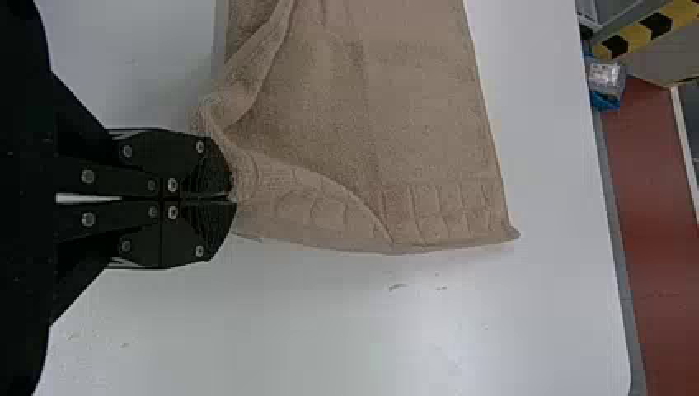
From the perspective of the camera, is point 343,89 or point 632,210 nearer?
point 343,89

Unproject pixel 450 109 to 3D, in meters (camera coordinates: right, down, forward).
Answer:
(0.097, -0.087, 0.360)

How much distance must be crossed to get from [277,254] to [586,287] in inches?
14.20

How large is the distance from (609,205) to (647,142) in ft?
2.12

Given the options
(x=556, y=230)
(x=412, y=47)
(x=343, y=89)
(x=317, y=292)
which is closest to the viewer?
(x=317, y=292)

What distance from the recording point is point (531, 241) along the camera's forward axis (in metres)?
0.39

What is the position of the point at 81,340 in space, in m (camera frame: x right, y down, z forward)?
(-0.160, 0.084, 0.207)

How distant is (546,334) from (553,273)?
0.215 ft

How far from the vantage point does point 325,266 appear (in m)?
0.28

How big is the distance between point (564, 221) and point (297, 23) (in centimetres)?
36.0

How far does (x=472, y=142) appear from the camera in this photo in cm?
36.3

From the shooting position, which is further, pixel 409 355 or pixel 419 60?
pixel 419 60

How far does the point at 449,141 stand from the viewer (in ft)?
1.15

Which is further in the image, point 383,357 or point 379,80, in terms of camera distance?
point 379,80

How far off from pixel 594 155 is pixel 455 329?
316 millimetres

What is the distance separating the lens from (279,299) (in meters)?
0.26

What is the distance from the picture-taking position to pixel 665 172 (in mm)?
2182

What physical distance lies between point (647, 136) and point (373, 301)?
261.2 centimetres

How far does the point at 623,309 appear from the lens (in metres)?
1.75

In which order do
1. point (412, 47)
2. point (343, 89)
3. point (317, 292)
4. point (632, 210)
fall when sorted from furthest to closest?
1. point (632, 210)
2. point (412, 47)
3. point (343, 89)
4. point (317, 292)

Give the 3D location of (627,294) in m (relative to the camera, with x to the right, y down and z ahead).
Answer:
(1.370, 0.493, 1.782)

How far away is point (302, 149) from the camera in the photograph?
28.2 centimetres

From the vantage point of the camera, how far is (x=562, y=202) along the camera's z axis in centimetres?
42.0
